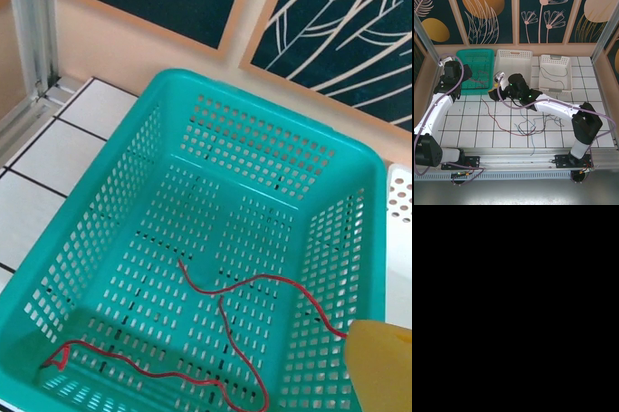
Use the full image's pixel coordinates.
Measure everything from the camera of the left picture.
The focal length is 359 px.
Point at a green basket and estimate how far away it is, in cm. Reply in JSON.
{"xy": [175, 78], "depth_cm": 39.0}
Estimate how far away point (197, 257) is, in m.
0.389
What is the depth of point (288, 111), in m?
0.391
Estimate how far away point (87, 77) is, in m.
0.529
